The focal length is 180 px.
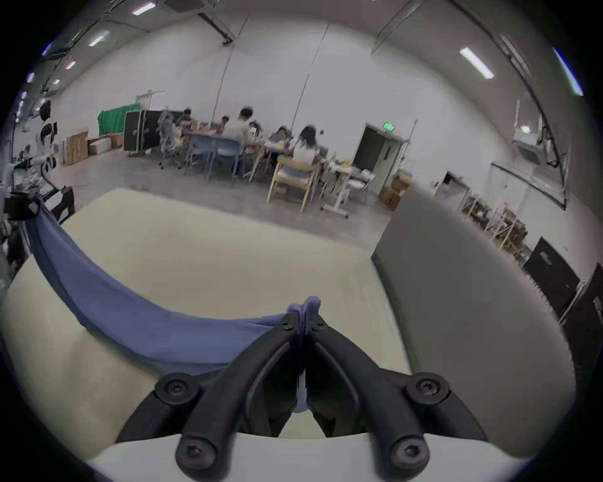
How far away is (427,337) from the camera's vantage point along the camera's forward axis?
46.4 centimetres

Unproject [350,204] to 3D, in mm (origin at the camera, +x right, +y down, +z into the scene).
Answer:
(1071, -820, 3775)

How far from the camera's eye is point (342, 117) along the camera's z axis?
4.337m

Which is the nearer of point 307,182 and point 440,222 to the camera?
point 440,222

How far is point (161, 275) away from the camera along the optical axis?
526 millimetres

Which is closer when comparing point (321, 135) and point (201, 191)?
point (201, 191)

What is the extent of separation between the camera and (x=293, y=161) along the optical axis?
2.217 m

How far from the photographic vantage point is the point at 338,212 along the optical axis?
2898 mm

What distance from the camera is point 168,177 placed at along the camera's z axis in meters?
2.445

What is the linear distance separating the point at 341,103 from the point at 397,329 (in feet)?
18.492

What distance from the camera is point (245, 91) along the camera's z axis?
3871mm

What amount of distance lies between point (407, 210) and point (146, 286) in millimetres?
1174

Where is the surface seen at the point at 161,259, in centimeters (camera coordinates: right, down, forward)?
(-57.0, 7.2, 58.4)

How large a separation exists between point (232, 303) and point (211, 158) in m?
3.160

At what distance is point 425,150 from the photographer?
181.36 inches

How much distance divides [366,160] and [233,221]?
592.8 cm

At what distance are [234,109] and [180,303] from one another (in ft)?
19.062

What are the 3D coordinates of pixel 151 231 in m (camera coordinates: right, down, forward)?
(-0.744, -0.052, 0.683)

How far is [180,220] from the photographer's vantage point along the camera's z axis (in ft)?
2.729

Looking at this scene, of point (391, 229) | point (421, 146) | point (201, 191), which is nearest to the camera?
point (391, 229)

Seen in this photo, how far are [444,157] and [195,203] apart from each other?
7.505 metres

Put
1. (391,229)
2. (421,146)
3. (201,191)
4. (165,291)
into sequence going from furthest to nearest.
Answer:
(421,146), (201,191), (391,229), (165,291)

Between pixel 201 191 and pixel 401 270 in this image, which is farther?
pixel 201 191
